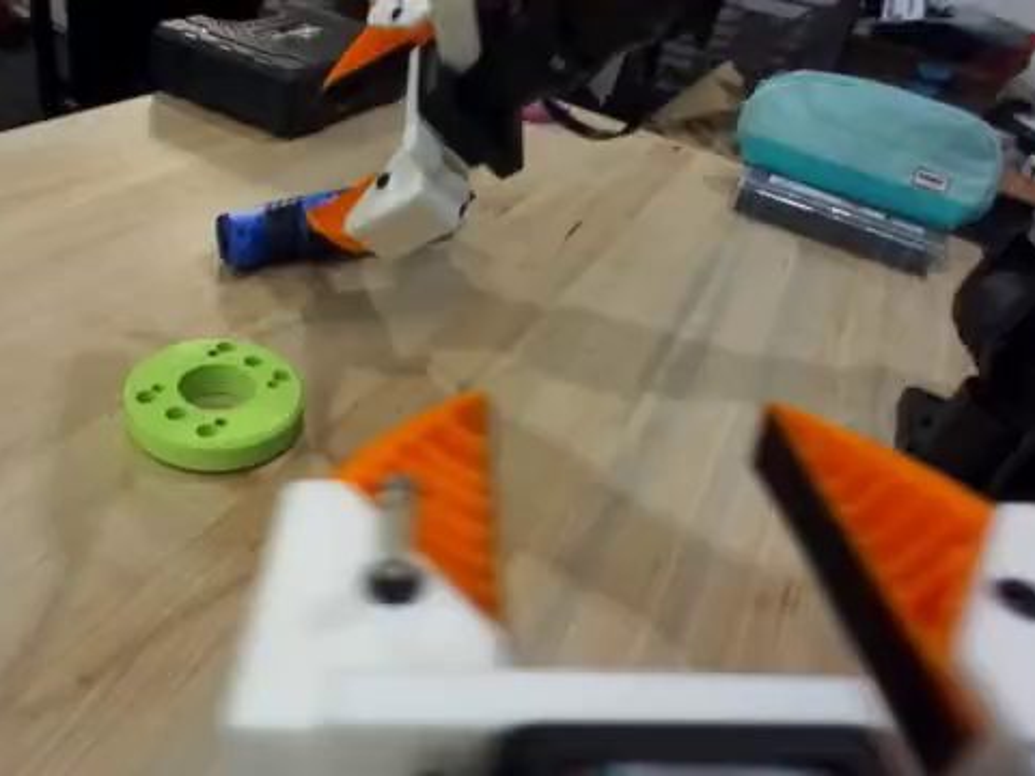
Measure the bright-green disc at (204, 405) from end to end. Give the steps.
Physical size ~ 8.5 cm
Edge pixels: (123, 405), (300, 405)
Size in pixels = 300 - 123 = 177 px
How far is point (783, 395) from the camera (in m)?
0.532
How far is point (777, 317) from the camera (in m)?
0.619
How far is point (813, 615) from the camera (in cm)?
37.9
